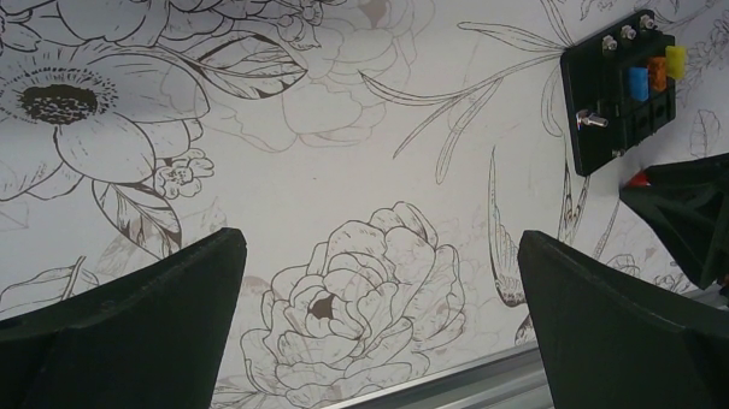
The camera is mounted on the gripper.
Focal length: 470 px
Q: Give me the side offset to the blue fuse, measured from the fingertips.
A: For the blue fuse: 14.7 centimetres right.
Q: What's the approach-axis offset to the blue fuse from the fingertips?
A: Roughly 13.0 centimetres ahead of the tips.
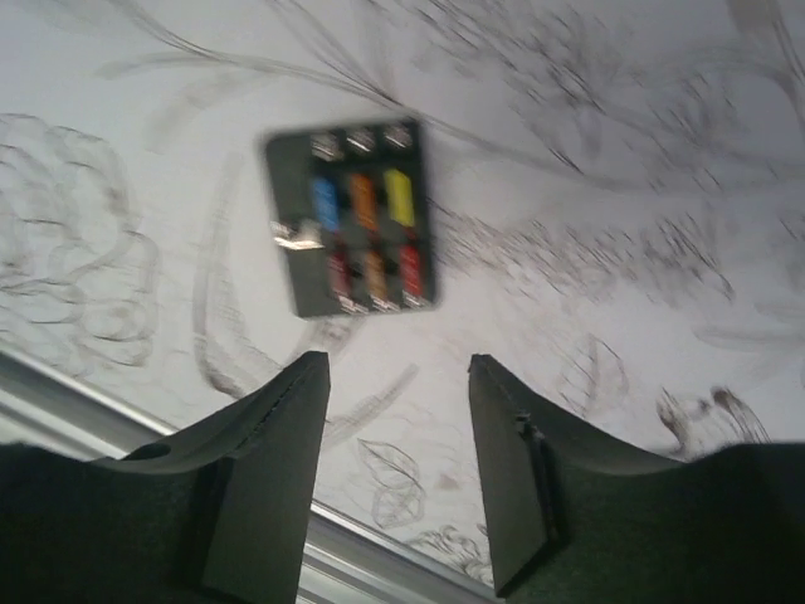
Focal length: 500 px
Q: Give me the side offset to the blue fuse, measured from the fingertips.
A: For the blue fuse: 3.1 centimetres left.
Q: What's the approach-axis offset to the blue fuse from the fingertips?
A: Roughly 9.7 centimetres ahead of the tips.
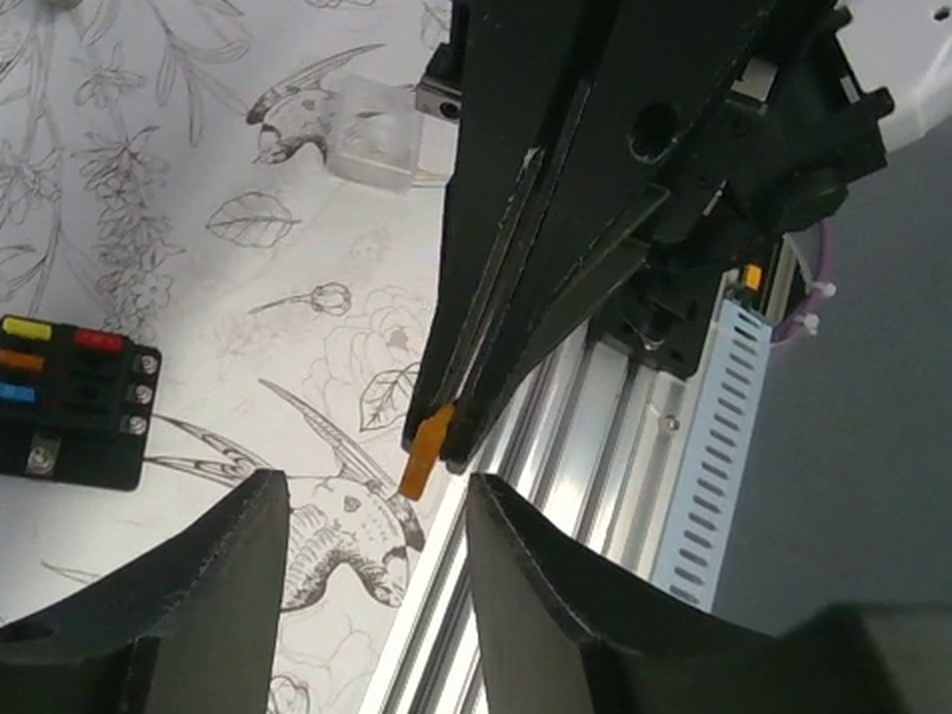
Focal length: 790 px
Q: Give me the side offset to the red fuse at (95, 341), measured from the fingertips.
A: For the red fuse at (95, 341): 12.2 centimetres left.
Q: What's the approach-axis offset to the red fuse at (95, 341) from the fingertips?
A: Roughly 15.9 centimetres ahead of the tips.
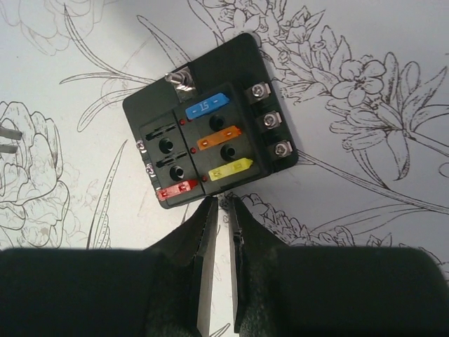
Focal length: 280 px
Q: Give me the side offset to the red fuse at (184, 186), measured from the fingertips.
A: For the red fuse at (184, 186): 1.5 centimetres left.
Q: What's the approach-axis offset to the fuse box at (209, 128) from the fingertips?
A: Roughly 1.7 centimetres ahead of the tips.
